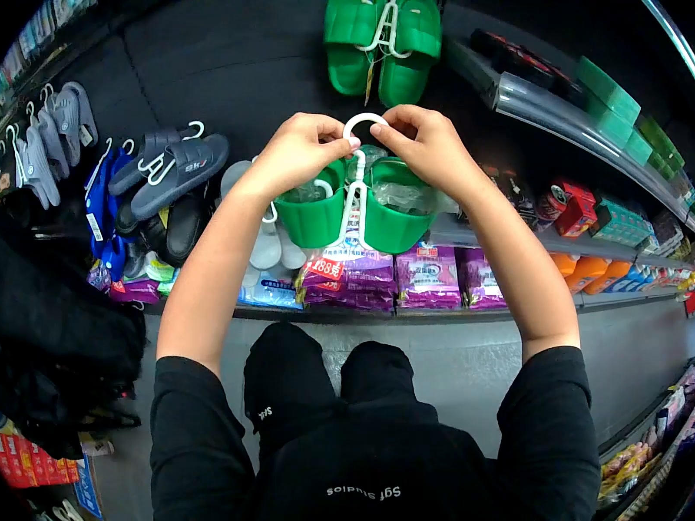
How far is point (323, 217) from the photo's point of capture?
0.339 metres

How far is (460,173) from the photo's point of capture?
0.228m

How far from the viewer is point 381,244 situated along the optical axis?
375mm

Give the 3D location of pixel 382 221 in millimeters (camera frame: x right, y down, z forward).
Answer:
(46, -51, 343)

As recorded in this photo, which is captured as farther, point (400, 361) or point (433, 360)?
point (433, 360)

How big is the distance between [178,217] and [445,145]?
605 millimetres

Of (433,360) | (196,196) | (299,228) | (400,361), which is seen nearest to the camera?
(299,228)

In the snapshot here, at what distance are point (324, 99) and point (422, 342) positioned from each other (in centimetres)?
85.8

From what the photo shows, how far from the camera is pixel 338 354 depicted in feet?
2.964

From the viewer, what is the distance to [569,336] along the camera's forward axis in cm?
22.7

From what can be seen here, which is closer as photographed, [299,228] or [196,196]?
[299,228]

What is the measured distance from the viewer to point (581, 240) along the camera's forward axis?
567 millimetres

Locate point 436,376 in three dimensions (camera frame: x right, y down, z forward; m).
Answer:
(0.330, 0.429, 0.888)

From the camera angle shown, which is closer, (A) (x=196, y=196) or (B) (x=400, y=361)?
(A) (x=196, y=196)

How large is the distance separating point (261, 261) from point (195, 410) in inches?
17.24

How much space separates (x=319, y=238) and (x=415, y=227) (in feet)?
0.429

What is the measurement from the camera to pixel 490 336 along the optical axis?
36.88 inches

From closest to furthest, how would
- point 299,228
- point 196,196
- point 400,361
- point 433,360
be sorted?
point 299,228 → point 196,196 → point 400,361 → point 433,360

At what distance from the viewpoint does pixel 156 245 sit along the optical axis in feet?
2.103

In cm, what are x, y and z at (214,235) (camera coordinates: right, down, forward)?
(-12.4, -2.4, 22.6)

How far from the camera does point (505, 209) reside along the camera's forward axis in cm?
23.0

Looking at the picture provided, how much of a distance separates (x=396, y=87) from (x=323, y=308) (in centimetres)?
64.4

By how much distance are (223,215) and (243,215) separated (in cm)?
2.0
